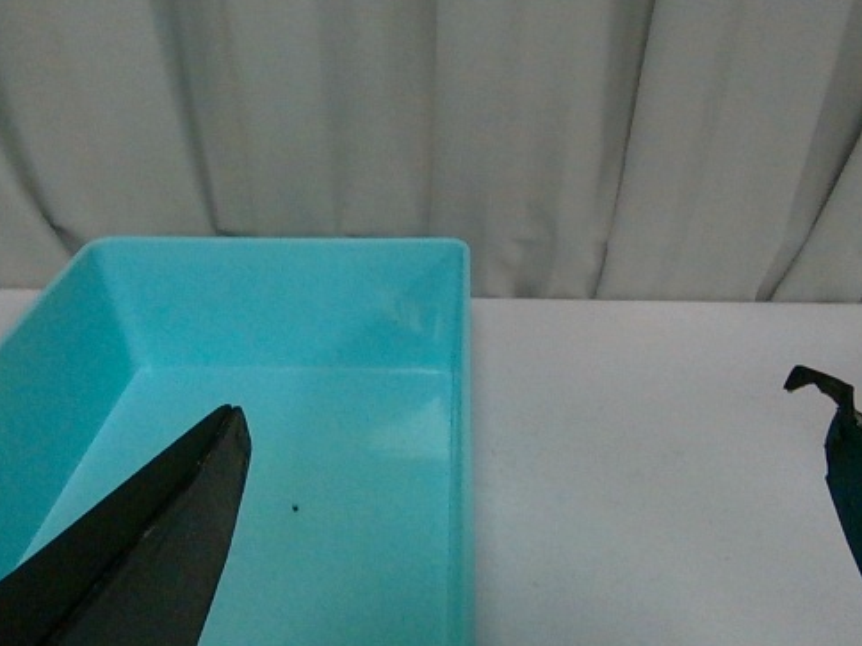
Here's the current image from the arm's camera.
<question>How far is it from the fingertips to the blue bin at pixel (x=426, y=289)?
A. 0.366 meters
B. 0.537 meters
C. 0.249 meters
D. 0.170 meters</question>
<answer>A</answer>
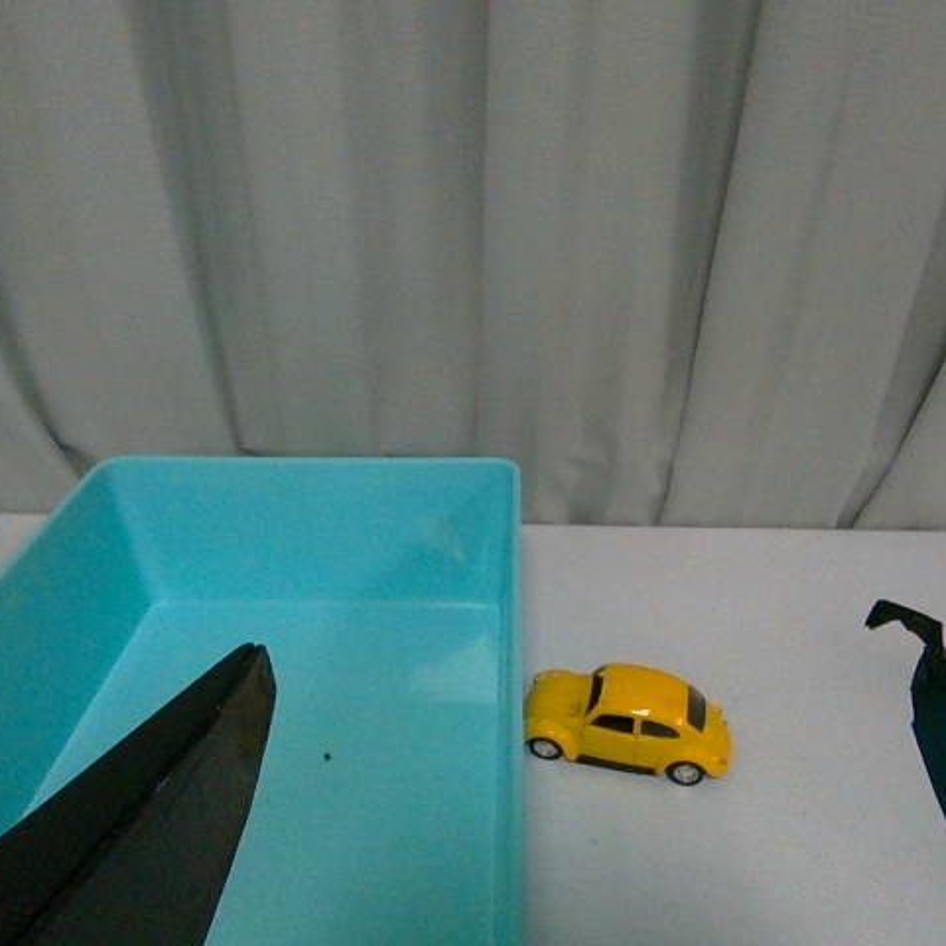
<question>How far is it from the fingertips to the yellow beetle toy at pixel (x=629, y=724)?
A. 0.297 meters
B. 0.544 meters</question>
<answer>A</answer>
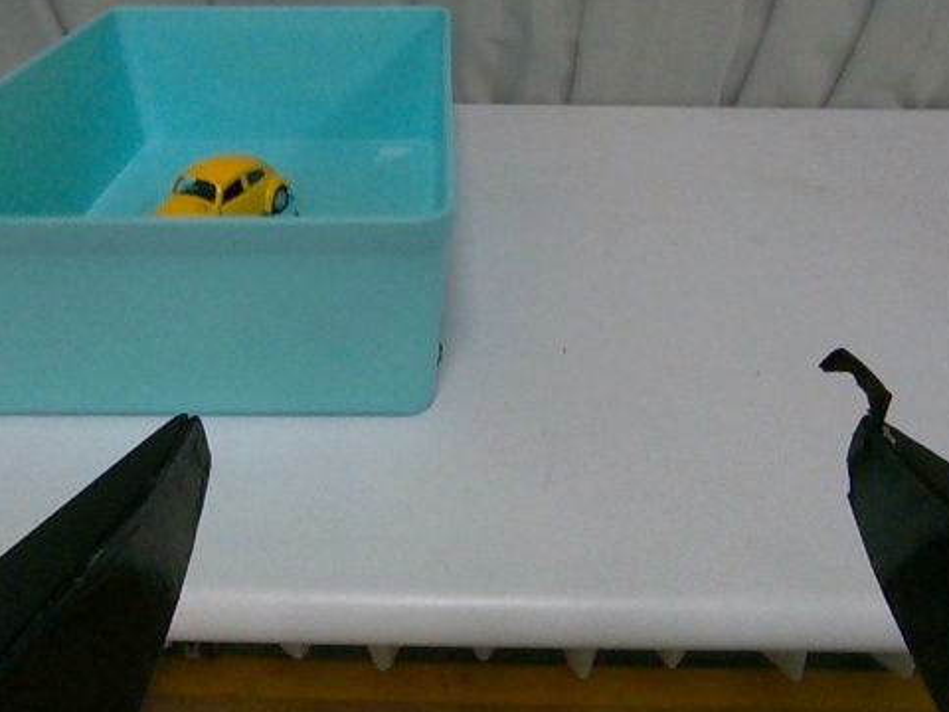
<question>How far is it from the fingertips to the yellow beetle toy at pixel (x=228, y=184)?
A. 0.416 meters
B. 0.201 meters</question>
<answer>A</answer>
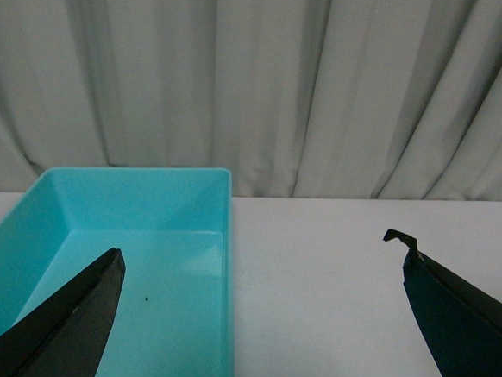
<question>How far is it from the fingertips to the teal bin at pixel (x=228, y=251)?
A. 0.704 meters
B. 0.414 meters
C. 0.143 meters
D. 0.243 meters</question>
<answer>D</answer>
